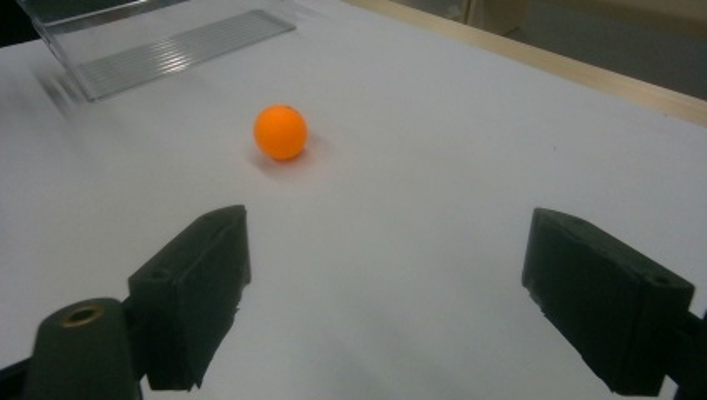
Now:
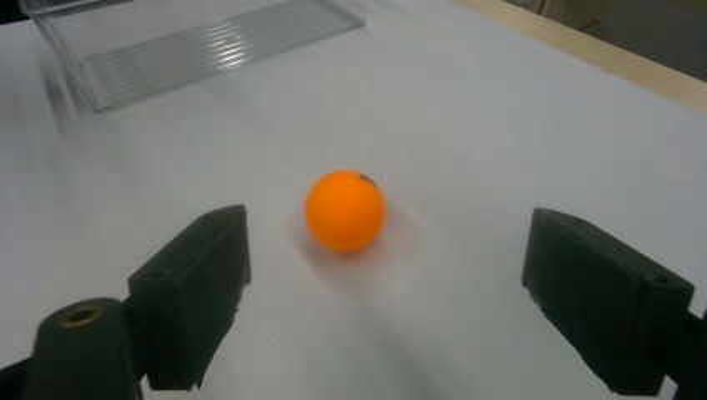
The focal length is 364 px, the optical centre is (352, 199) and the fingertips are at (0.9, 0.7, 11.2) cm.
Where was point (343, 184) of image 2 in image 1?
[276, 112]
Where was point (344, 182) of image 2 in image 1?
[276, 111]
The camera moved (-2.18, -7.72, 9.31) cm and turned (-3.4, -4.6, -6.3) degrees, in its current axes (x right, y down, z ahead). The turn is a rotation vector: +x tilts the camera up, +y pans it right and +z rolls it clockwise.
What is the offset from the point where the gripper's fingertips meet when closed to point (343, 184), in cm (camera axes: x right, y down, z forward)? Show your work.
In image 1: (276, 112)
Lens distortion: small
Corrected for the turn = (276, 112) rotated by (3.4, 4.6, 6.3) degrees = (316, 84)
Shift in y = 84 − 184 = -100 px
Pixels from centre = 84 − 199 = -115 px
Depth = (focal length × move down − pixels from centre × move ahead) ÷ shift = (364 × (-7.72) − (-115) × 9.31) ÷ (-100) = (-2810.08 − (-1070.65)) ÷ (-100) = -1739.43 ÷ (-100) = 17.4 cm
Right of the camera = (x − centre x) × depth ÷ focal length = (343 − 352) × 17.4 ÷ 364 = -0.4 cm
Down from the camera = (y − centre y) × depth ÷ focal length = (184 − 199) × 17.4 ÷ 364 = -0.7 cm
Offset = (right, down, depth) − fingertips = (-0.4, -0.7, 17.4) − (0.9, 0.7, 11.2) = (-1.3, -1.4, 6.2) cm
Between the fingers? no
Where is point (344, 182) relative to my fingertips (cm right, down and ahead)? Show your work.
In image 1: (276, 111)
Lens distortion: small
Corrected for the turn = (276, 111) rotated by (3.4, 4.6, 6.3) degrees = (316, 83)
Shift in y = 83 − 182 = -99 px
Pixels from centre = 83 − 199 = -116 px
Depth = (focal length × move down − pixels from centre × move ahead) ÷ shift = (364 × (-7.72) − (-116) × 9.31) ÷ (-99) = (-2810.08 − (-1079.96)) ÷ (-99) = -1730.12 ÷ (-99) = 17.5 cm
Right of the camera = (x − centre x) × depth ÷ focal length = (344 − 352) × 17.5 ÷ 364 = -0.4 cm
Down from the camera = (y − centre y) × depth ÷ focal length = (182 − 199) × 17.5 ÷ 364 = -0.8 cm
Offset = (right, down, depth) − fingertips = (-0.4, -0.8, 17.5) − (0.9, 0.7, 11.2) = (-1.3, -1.5, 6.3) cm
Between the fingers? no
